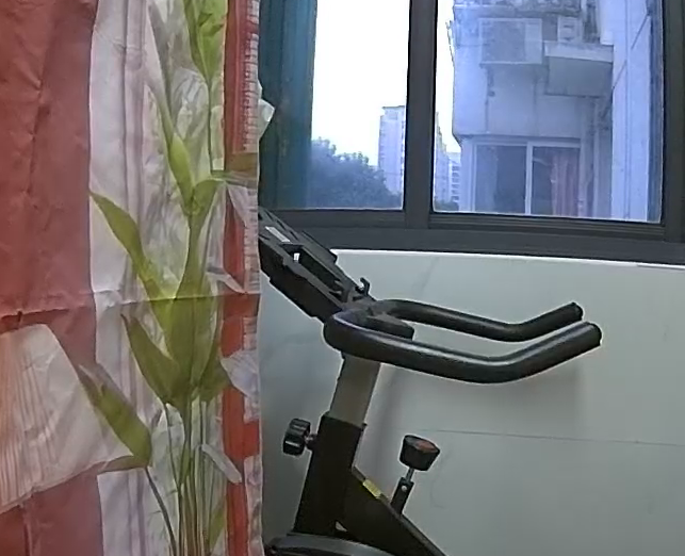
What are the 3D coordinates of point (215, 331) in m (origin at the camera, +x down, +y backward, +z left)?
(0.056, -0.857, 0.138)

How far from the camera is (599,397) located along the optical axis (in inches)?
50.70

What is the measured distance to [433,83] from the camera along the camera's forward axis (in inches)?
58.83

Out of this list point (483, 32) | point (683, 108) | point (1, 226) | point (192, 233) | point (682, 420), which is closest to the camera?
point (1, 226)

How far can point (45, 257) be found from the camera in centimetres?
54.6

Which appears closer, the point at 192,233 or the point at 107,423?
the point at 107,423

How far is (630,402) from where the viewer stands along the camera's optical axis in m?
1.275

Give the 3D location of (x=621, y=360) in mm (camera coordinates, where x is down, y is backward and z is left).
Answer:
(131, -1280, -469)

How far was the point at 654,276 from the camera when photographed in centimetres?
126.8

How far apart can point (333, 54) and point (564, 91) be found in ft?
1.503

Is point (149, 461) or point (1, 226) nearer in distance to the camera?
point (1, 226)

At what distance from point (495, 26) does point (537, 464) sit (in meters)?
0.831

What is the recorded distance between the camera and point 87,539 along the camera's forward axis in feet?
1.944

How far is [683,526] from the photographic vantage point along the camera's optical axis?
1.245m

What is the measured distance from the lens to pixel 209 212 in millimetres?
833

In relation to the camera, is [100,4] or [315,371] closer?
[100,4]

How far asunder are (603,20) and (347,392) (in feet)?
2.912

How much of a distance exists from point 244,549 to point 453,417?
528 millimetres

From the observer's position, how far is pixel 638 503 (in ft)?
4.153

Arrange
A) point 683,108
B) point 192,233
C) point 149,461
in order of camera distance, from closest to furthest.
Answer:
point 149,461 → point 192,233 → point 683,108

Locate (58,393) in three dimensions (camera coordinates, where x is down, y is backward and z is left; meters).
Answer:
(0.079, -0.557, 0.211)

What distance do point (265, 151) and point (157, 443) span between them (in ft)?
3.177

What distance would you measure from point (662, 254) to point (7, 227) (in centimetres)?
116.5
